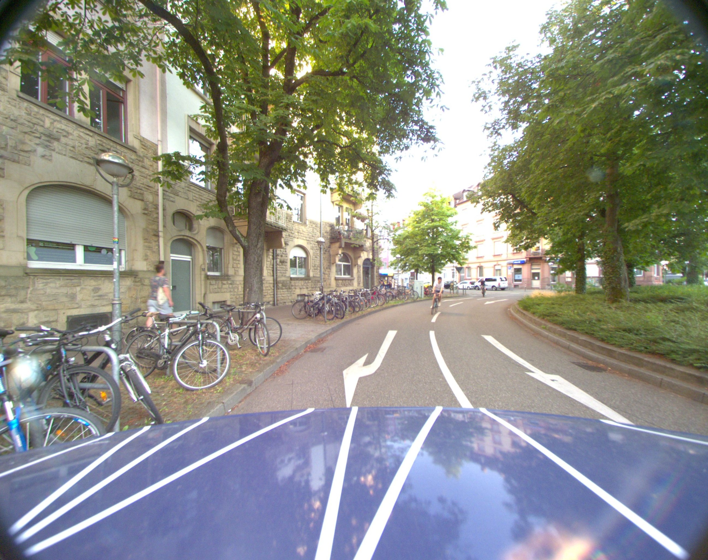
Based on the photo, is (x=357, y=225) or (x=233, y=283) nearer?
(x=233, y=283)

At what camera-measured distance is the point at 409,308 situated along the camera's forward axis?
15.1 m

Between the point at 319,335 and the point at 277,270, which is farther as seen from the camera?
the point at 277,270

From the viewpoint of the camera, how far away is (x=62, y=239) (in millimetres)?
5915

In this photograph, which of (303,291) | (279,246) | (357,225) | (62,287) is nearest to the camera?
(62,287)

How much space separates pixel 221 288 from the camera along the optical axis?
10611 mm

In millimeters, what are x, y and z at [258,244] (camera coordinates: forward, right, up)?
(7438, -2896, 1139)

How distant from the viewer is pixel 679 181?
16.1 feet

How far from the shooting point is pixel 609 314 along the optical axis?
7457 mm

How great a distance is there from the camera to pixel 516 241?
15.0 metres

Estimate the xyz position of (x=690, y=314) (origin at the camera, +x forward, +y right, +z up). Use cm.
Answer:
(661, 892, -84)

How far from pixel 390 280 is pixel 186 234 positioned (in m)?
32.3

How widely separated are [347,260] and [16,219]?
18195 mm

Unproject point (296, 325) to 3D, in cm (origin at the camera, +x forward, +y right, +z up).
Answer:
(892, -212, -152)

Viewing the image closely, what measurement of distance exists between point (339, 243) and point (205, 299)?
10260mm

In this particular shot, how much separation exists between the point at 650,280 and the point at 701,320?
40182mm

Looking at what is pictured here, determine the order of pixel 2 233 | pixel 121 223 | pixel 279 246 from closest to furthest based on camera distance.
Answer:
pixel 2 233, pixel 121 223, pixel 279 246

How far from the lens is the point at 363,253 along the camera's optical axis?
2074cm

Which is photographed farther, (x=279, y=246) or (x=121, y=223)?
(x=279, y=246)

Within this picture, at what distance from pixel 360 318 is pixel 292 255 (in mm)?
7053

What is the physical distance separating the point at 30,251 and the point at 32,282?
799 mm

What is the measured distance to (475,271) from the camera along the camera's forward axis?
44070 millimetres

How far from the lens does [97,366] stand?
2.24 metres
